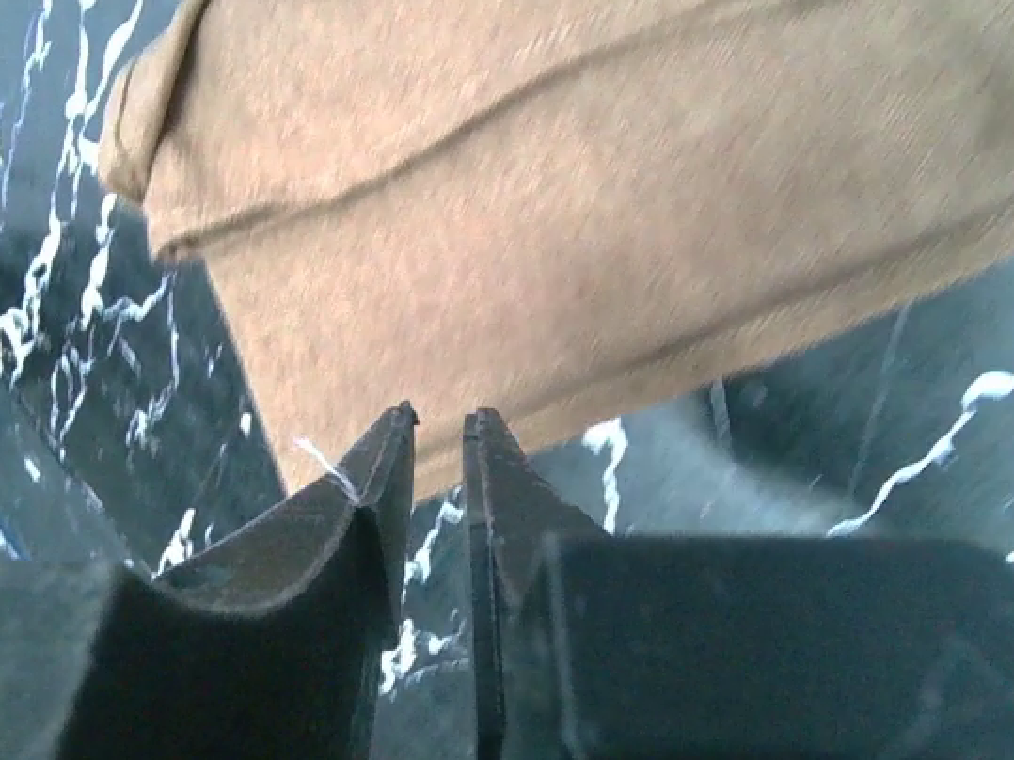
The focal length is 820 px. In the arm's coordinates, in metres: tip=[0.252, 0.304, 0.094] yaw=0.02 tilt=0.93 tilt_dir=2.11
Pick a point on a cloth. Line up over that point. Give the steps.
Cloth: at (582, 126)
Spot straight below the gripper: (584, 376)
Gap right in the image ≈ -0.003 m
Gap up in the image ≈ 0.061 m
Image right, in the arm's axes = (cos(yaw), sin(yaw)) = (cos(0.02), sin(0.02)) = (1.000, 0.020)
Image up, in the arm's axes = (-sin(yaw), cos(yaw)) = (-0.020, 1.000)
Move = gap right * image right + gap up * image up = -0.003 * (1.000, 0.020) + 0.061 * (-0.020, 1.000) = (-0.004, 0.061) m
Target = tip + move = (0.252, 0.304) + (-0.004, 0.061) = (0.248, 0.365) m
Distance to move = sqrt((-0.004)^2 + 0.061^2) = 0.061 m
Lined up to begin with (within 0.02 m)? 0.061 >= 0.02, so no
